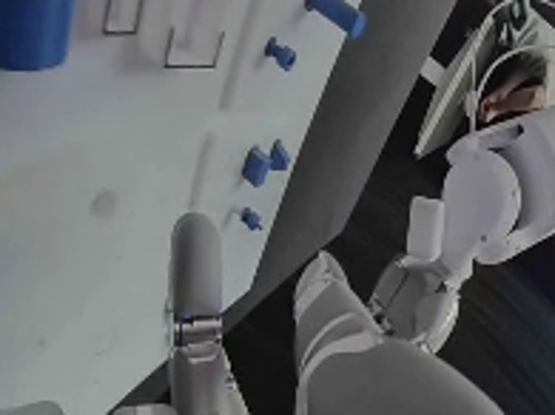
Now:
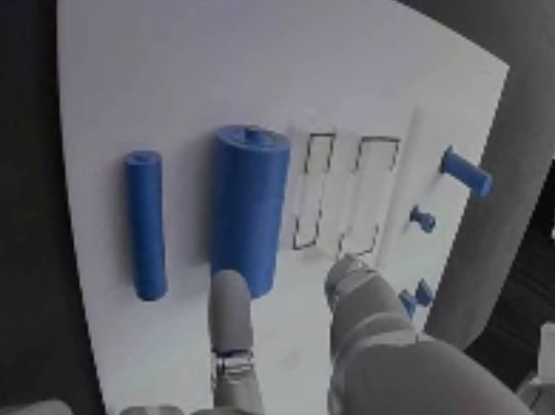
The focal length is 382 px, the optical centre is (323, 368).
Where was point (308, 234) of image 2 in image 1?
[126, 17]
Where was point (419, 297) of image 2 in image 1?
[274, 159]
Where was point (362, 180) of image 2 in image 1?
out of view
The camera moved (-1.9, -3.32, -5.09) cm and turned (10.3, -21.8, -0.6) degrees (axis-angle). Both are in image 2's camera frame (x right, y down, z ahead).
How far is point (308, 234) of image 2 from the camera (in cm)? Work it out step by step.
Match in image 1: (126, 17)
Lens distortion: too large to triangulate
Depth ~ 21.8 cm
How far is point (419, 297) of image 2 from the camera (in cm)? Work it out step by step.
Match in image 1: (274, 159)
Lens distortion: too large to triangulate
Depth ~ 39.2 cm
